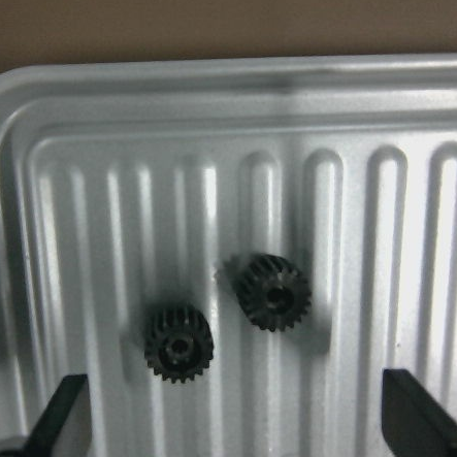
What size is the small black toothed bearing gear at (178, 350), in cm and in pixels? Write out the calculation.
True size ≈ 2.3 cm
Edges: (178, 305), (178, 380)
Apparent size = 380 − 305 = 75 px
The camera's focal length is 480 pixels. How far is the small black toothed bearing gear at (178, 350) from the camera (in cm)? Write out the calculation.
Distance from the camera = focal length × true size ÷ apparent size = 480 × 2.3 ÷ 75 = 14.7 cm
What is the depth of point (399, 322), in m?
0.167
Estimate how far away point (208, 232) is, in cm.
15.7
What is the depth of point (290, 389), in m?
0.170
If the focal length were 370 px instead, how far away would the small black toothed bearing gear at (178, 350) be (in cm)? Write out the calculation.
Distance from the camera = focal length × true size ÷ apparent size = 370 × 2.3 ÷ 75 = 11.3 cm
